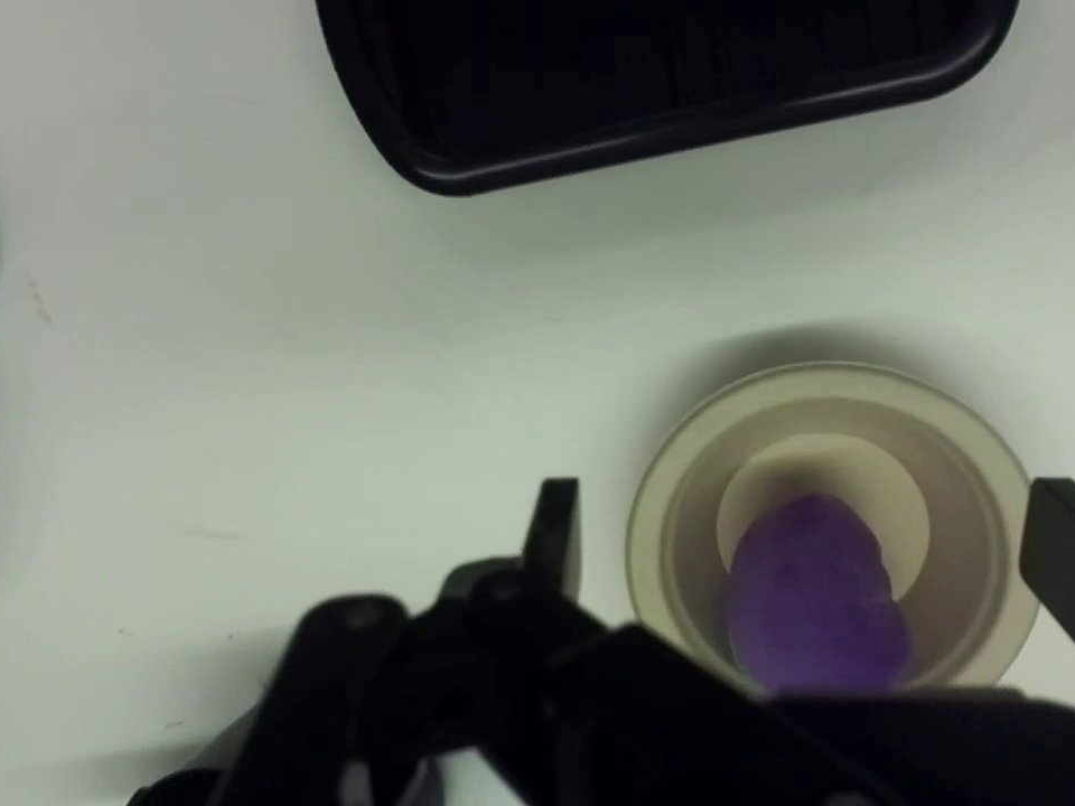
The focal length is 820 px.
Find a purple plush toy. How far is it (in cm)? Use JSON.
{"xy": [814, 614], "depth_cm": 28.8}
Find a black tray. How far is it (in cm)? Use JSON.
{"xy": [511, 91], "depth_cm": 32.4}
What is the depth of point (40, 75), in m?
0.36
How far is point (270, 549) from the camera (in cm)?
39.5
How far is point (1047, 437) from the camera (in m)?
0.34
